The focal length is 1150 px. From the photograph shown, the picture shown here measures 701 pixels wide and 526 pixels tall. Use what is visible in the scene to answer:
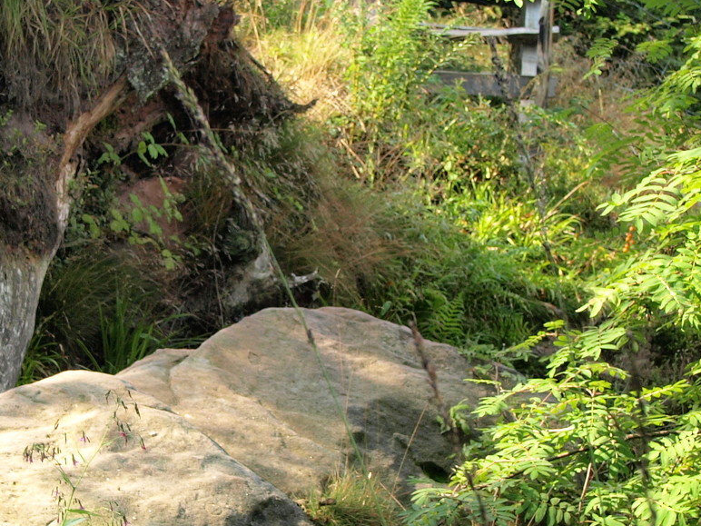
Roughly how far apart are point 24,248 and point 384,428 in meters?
1.62

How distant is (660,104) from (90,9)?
233 cm

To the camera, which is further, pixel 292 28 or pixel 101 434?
pixel 292 28

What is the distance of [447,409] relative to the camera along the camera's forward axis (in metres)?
4.10

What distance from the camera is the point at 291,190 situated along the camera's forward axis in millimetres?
6208

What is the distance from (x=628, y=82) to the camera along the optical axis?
10406 mm

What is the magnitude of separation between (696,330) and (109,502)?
1585mm

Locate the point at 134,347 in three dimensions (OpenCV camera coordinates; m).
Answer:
(-0.92, 0.36, 4.89)

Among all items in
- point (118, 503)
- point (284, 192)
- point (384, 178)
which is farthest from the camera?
point (384, 178)

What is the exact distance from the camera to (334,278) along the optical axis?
5.86 m

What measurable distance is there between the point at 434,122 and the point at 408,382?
4178 millimetres

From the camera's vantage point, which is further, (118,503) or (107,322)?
(107,322)

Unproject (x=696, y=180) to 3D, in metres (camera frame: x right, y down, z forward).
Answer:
(0.78, -0.19, 2.75)

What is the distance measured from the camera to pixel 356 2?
8888mm

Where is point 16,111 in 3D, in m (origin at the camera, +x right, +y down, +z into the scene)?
(-1.36, -0.62, 4.57)

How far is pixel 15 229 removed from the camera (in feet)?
14.7

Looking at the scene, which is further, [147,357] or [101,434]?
[147,357]

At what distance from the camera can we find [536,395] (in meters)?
4.24

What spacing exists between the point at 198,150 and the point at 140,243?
671mm

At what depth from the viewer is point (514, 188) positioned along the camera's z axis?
830 centimetres

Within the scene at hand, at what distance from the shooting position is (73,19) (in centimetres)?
464

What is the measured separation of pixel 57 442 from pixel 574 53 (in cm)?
943

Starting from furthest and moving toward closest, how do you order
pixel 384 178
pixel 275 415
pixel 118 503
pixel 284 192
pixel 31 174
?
pixel 384 178 → pixel 284 192 → pixel 31 174 → pixel 275 415 → pixel 118 503
